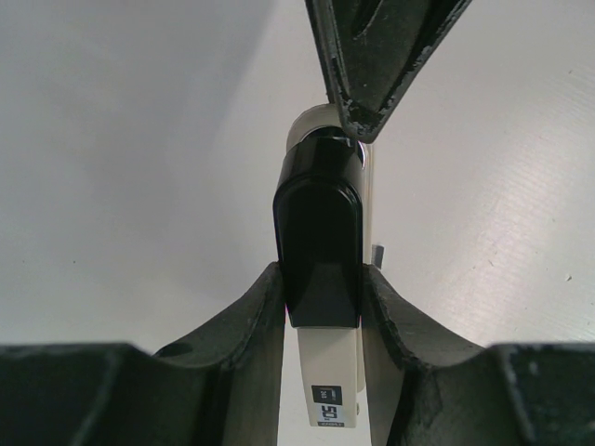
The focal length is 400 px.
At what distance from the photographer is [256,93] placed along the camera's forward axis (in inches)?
11.31

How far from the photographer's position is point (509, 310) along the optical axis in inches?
11.42

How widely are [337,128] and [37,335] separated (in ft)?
0.92

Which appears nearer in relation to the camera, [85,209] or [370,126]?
[370,126]

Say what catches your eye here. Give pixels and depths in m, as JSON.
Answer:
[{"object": "stapler", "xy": [318, 218], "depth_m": 0.120}]

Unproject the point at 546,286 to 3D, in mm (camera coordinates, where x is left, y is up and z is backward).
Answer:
(-189, -48, -288)

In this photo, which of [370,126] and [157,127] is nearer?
[370,126]

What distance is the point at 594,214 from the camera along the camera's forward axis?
284mm

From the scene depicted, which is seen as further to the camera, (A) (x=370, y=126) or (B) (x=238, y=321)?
(A) (x=370, y=126)

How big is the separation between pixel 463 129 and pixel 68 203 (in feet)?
0.95

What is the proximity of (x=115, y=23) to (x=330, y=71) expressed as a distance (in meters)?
0.23

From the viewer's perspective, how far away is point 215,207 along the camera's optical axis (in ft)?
0.96

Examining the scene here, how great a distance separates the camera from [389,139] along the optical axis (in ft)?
0.94

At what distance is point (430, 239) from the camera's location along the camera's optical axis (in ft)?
0.95

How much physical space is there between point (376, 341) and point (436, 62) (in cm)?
25.0

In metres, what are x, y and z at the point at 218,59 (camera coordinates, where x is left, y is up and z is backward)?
(0.054, 0.115, -0.287)

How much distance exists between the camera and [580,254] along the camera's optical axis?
0.938 feet

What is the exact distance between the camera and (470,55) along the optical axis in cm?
28.1
